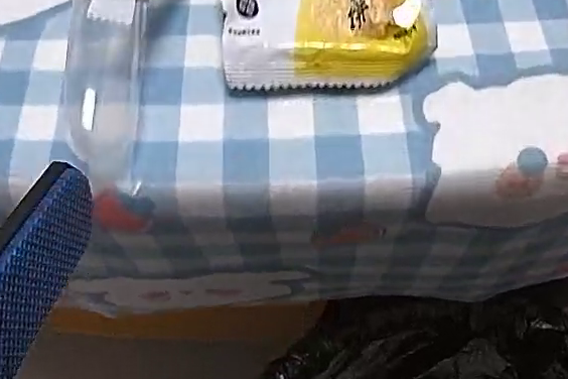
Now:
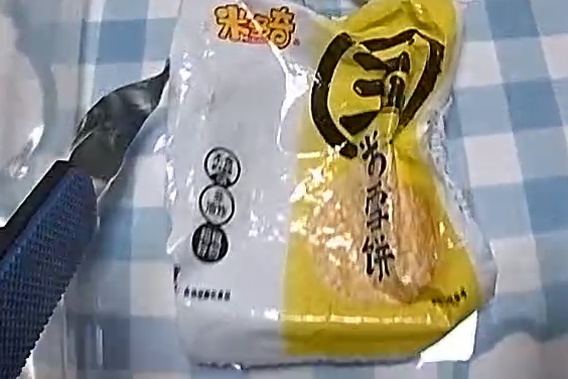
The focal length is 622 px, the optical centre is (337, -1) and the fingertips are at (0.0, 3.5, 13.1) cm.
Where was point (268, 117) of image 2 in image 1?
out of view
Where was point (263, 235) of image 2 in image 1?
[282, 4]
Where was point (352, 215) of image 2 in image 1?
out of view
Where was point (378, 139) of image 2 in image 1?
out of view
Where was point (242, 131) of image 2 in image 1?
out of view
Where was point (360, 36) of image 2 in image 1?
out of view
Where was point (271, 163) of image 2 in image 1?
out of view
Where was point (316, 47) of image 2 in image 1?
out of view
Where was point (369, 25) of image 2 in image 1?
out of view
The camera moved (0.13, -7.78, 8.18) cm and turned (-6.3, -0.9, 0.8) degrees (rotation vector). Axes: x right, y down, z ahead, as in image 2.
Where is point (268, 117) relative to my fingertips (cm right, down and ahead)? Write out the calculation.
In image 1: out of view, so can't triangulate
Depth ≈ 15.4 cm
Right of the camera = (x − centre x) × depth / focal length = (268 − 337) × 15.4 / 622 = -1.7 cm
Down from the camera = (y − centre y) × depth / focal length = (117 − (-1)) × 15.4 / 622 = 2.9 cm
Offset = (right, down, depth) − fingertips = (-1.7, 2.9, 15.4) − (0.0, 3.5, 13.1) = (-1.7, -0.6, 2.3) cm
Between the fingers? no
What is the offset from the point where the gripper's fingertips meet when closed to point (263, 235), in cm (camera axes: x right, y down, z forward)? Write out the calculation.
In image 1: (282, 4)
Lens distortion: noticeable, but triangulation still works here
Without the rotation = (282, 4) rotated by (6.3, 0.9, -0.8) degrees = (291, -64)
Disparity in y = -64 − 235 = -299 px
Pixels from centre = -64 − (-1) = -63 px
Depth = (focal length × move down − pixels from centre × move ahead) / disparity = (622 × (-7.78) − (-63) × 8.18) / (-299) = (-4839.16 − (-515.34)) / (-299) = -4323.82 / (-299) = 14.5 cm
Right of the camera ≈ -1.8 cm
Down from the camera ≈ 5.8 cm
Offset = (right, down, depth) − fingertips = (-1.8, 5.8, 14.5) − (0.0, 3.5, 13.1) = (-1.8, 2.3, 1.4) cm
Between the fingers? no
